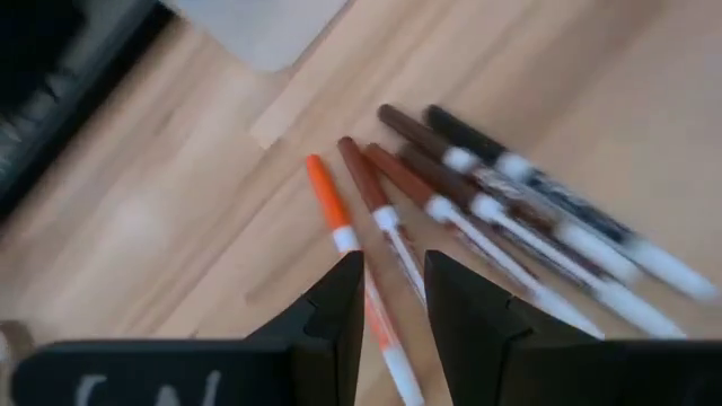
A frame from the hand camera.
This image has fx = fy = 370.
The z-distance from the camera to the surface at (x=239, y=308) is 20.8 cm.
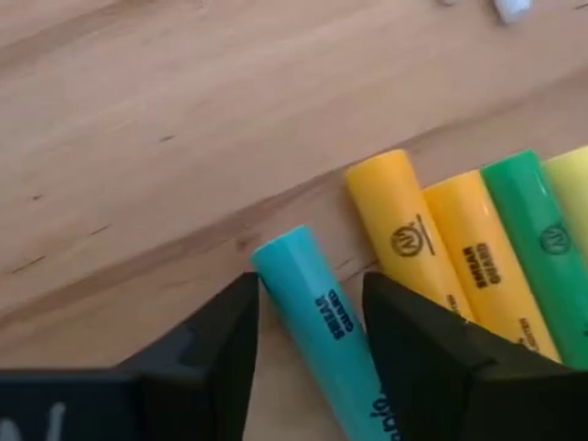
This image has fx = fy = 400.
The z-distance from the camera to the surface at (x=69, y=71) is 12.0 cm.
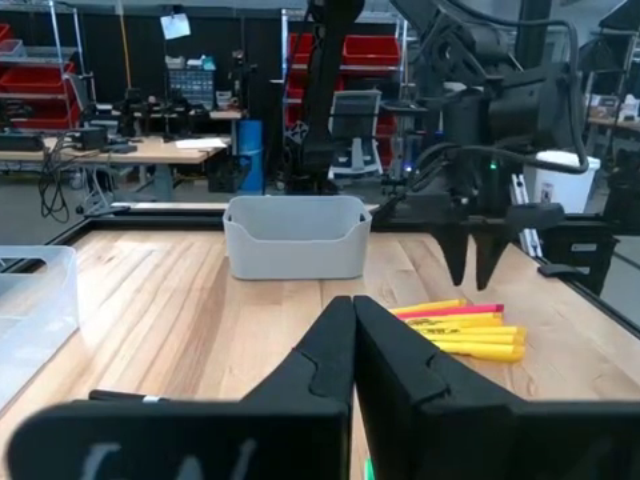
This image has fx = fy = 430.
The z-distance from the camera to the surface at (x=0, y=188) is 359.6 cm.
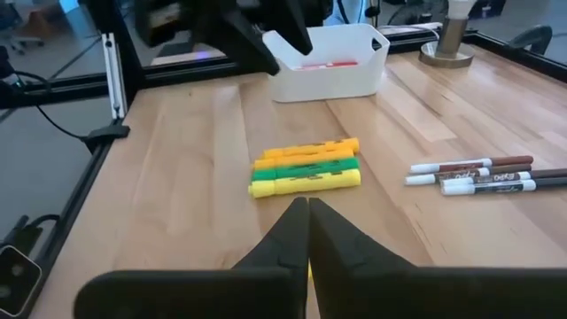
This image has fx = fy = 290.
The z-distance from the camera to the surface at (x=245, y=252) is 26.1 cm.
